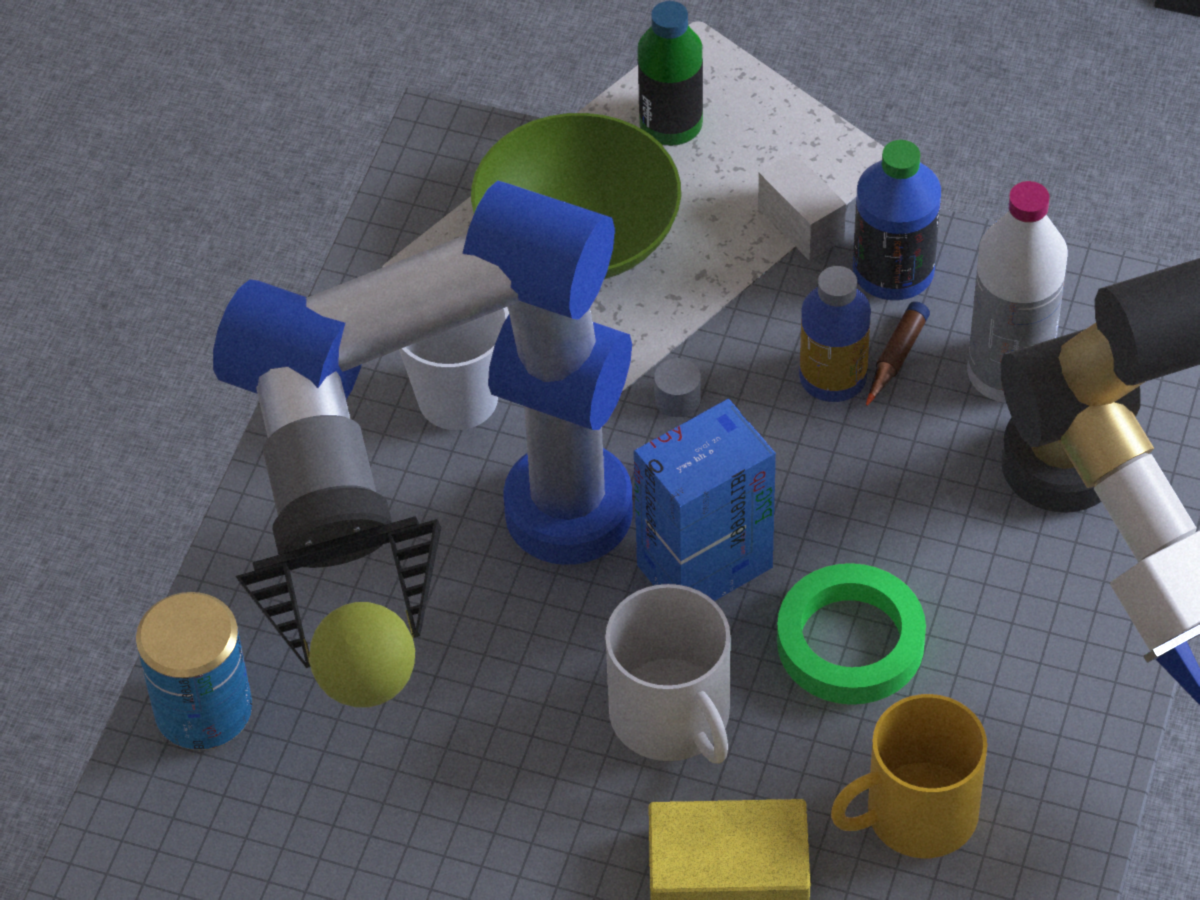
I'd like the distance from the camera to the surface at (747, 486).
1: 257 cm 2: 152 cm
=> 1
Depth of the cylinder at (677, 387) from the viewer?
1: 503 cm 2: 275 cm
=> 2
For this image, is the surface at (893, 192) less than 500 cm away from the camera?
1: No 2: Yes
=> 2
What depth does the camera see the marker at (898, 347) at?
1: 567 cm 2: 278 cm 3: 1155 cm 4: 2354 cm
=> 2
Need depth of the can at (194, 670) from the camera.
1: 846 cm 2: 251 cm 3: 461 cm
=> 2
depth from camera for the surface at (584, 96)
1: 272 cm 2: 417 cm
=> 2
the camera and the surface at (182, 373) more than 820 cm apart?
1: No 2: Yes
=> 1
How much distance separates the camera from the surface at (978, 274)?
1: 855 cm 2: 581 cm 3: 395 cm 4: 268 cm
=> 4
